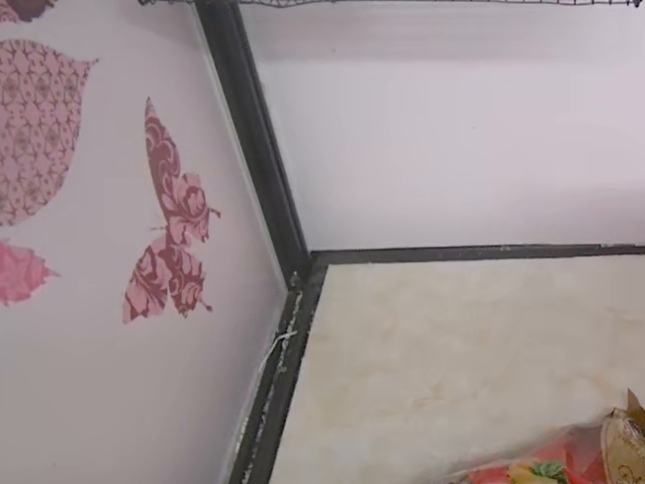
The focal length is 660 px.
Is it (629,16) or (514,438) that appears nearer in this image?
(514,438)

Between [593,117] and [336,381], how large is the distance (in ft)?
1.27

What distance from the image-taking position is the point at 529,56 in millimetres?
686

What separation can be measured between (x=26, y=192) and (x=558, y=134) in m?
0.51

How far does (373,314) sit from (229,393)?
0.17 meters

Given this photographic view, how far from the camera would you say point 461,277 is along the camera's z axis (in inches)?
30.37

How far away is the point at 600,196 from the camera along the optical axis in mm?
755

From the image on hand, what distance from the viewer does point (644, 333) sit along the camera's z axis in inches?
25.18

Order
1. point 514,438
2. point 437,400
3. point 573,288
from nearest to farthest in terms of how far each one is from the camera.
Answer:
point 514,438 < point 437,400 < point 573,288

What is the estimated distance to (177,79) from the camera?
663 mm

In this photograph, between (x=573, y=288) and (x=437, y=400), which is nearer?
(x=437, y=400)

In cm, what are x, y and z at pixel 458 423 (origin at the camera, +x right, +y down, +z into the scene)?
(13.2, 16.2, 61.6)

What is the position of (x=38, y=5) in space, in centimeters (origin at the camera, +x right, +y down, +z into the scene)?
(-16.5, -13.3, 49.9)

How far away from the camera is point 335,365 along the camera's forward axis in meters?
0.71

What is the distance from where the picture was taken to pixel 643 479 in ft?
1.53

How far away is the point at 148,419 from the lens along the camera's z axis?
1.913 feet

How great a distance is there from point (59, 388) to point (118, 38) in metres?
0.25

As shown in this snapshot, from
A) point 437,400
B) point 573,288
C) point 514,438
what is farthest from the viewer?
point 573,288

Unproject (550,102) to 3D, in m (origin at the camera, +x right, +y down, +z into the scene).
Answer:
(0.250, -0.143, 0.707)

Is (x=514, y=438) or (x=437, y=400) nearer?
(x=514, y=438)

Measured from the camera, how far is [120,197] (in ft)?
1.86

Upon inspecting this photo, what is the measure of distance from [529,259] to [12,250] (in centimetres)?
53.1

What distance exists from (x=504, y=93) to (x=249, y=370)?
0.40 m
